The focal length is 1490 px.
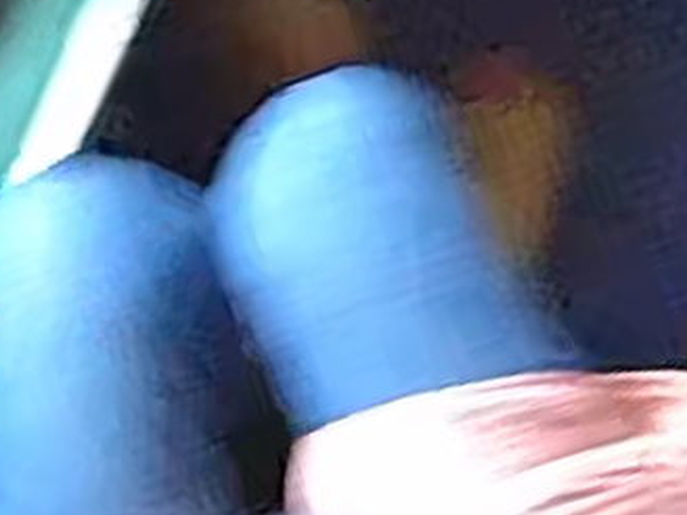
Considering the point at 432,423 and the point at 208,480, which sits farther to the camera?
the point at 208,480

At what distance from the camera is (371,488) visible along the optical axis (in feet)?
1.869

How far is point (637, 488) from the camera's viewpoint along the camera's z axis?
54.8 cm

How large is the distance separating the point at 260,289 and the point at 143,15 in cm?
16.6

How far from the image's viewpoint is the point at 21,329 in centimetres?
62.9

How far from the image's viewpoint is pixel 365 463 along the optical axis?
1.875 ft

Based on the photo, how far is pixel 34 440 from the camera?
0.603 m

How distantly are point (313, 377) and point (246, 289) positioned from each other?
0.048 metres

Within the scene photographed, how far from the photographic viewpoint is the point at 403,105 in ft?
2.128

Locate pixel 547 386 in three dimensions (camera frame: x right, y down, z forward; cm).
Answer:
(7.6, 4.8, 56.6)

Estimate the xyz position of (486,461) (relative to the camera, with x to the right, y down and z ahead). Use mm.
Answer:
(52, 75, 557)

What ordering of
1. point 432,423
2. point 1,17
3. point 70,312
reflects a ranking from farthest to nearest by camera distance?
point 1,17
point 70,312
point 432,423

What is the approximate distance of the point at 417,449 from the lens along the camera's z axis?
0.565 metres

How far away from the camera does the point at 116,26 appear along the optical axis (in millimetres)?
695

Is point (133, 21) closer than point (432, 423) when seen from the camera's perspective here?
No

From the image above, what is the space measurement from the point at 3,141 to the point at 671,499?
1.101 feet

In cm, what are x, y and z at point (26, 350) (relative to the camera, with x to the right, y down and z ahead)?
(-13.4, 3.9, 62.3)

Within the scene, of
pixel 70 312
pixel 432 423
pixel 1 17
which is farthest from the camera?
pixel 1 17

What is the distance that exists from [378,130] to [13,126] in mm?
173

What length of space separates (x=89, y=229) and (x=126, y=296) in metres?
0.035

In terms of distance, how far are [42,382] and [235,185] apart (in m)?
0.118

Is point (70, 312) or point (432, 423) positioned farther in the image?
point (70, 312)

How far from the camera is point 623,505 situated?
21.52 inches
